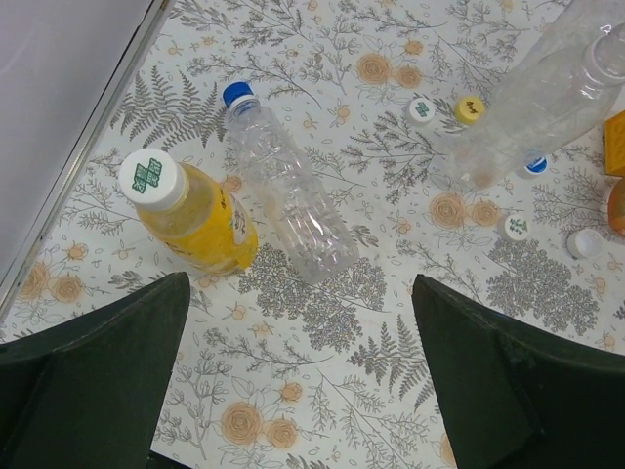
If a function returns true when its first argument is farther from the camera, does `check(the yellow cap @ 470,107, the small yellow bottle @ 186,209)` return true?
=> yes
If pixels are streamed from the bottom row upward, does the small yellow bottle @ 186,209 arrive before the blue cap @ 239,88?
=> yes
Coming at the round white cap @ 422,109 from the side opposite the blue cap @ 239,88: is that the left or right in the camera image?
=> right
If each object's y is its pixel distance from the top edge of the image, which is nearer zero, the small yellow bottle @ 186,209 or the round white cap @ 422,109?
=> the round white cap
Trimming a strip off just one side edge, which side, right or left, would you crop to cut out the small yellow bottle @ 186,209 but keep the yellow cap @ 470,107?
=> left
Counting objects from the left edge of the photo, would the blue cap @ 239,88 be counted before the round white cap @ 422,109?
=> yes
